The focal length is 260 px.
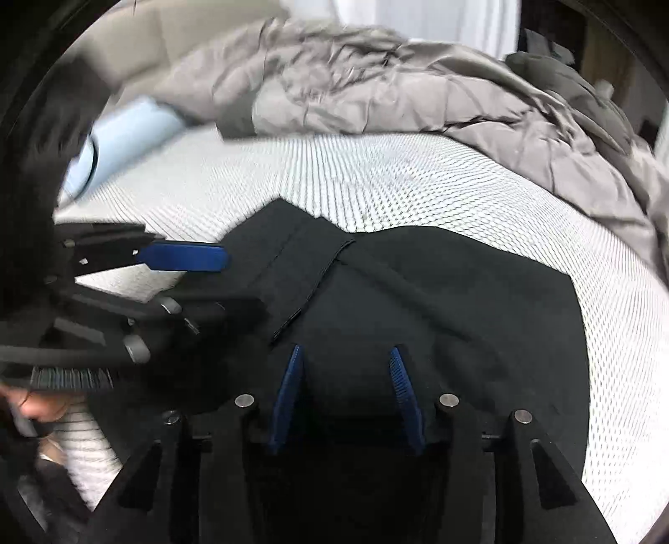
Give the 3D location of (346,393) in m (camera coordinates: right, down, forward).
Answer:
(0.003, 0.055, 0.122)

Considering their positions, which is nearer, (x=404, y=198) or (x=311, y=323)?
(x=311, y=323)

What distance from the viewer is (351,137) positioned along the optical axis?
16.22 inches

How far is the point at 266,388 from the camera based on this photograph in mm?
85

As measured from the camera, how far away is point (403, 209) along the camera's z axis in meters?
0.26

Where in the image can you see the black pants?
(440, 301)

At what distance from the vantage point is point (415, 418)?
0.07 metres

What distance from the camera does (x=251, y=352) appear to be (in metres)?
0.14

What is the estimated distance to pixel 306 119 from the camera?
1.342 ft

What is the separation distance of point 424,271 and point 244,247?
0.457 feet

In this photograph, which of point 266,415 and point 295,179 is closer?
point 266,415

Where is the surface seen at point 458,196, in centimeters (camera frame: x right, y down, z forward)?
(15.0, -11.2, 28.7)

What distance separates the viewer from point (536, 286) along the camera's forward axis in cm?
17.2

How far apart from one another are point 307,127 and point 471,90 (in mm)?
355

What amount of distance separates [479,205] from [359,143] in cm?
23.6

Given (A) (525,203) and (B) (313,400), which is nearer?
(B) (313,400)

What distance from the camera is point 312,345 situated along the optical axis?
0.14m

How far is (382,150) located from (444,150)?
0.388ft
